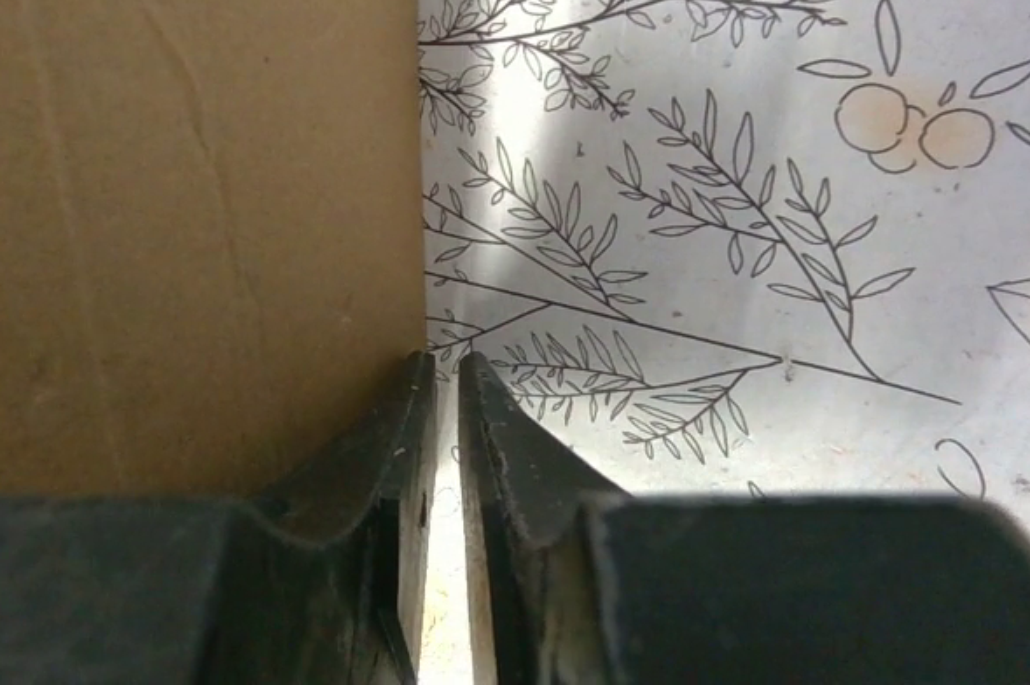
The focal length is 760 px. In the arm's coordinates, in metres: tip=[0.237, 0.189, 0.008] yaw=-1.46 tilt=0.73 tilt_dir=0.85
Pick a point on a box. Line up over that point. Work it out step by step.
Box: at (63, 179)
Where the gripper would land: (460, 356)
Gap right in the image ~ -0.005 m
Gap up in the image ~ 0.051 m
Image right, in the arm's axes = (cos(yaw), sin(yaw)) = (cos(-1.46), sin(-1.46)) = (0.111, -0.994)
Image up, in the arm's axes = (-sin(yaw), cos(yaw)) = (0.994, 0.111)
Move = gap right * image right + gap up * image up = -0.005 * (0.111, -0.994) + 0.051 * (0.994, 0.111) = (0.050, 0.011) m
Goal = tip + move = (0.237, 0.189) + (0.050, 0.011) = (0.287, 0.200) m
Distance to move = sqrt(0.050**2 + 0.011**2) = 0.051 m
Lined up to begin with (within 0.02 m)? 0.051 >= 0.02, so no
